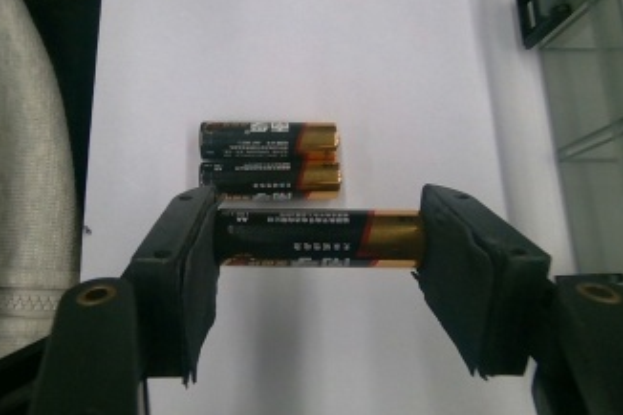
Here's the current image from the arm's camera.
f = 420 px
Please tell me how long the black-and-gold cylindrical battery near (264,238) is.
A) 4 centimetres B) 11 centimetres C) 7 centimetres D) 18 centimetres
A
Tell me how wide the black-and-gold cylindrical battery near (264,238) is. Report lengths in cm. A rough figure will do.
1 centimetre
